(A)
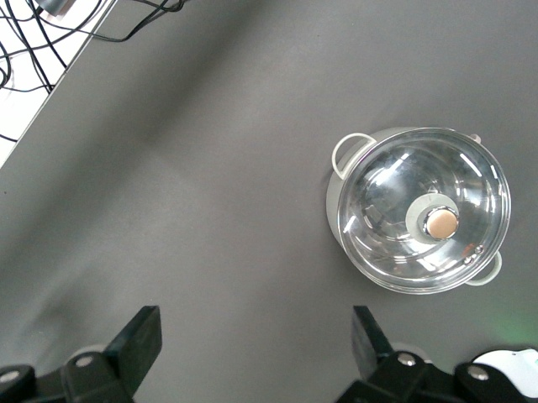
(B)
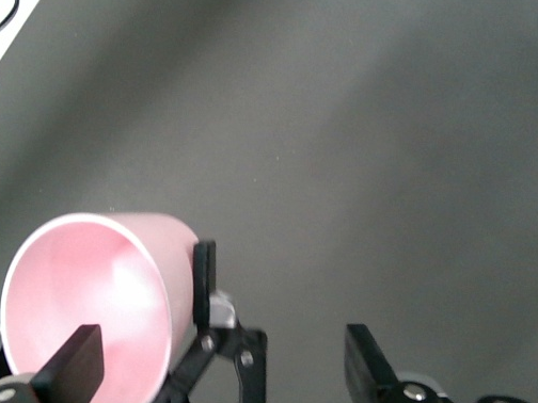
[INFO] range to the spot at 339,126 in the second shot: 545 mm
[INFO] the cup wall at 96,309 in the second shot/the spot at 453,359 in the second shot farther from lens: the spot at 453,359 in the second shot
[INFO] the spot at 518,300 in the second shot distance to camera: 593 mm
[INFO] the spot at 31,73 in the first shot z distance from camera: 576 mm
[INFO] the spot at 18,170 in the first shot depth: 606 mm
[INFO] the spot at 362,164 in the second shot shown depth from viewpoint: 556 mm
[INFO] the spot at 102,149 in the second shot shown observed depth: 560 mm
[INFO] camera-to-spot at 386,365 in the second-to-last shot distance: 104 mm
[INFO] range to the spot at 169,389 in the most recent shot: 200 mm
